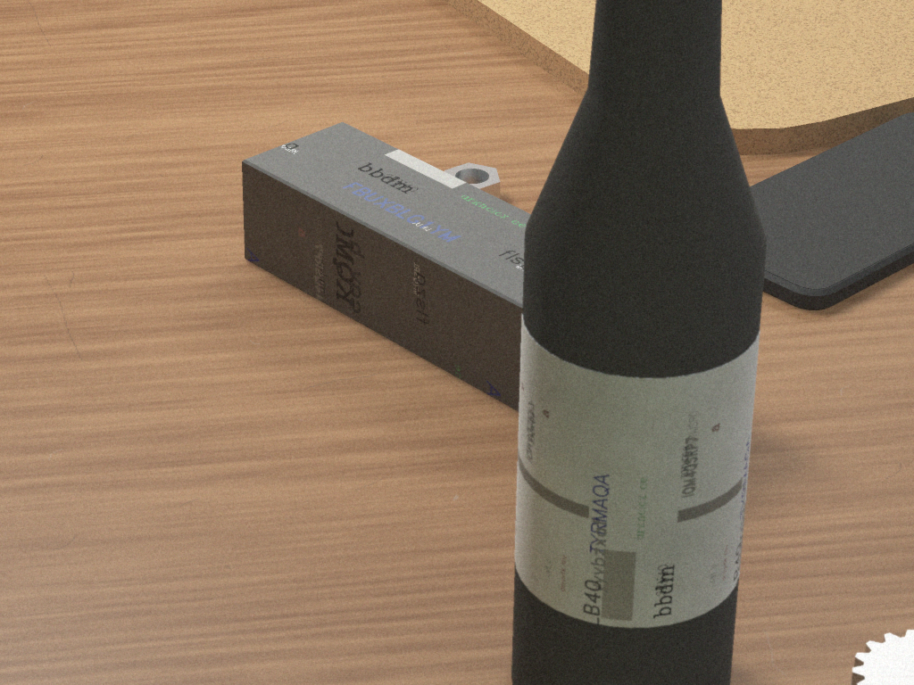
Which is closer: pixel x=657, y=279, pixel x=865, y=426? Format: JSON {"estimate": "pixel x=657, y=279"}
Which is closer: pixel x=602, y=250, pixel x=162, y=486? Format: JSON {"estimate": "pixel x=602, y=250"}
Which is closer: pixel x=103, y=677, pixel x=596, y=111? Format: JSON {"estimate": "pixel x=596, y=111"}
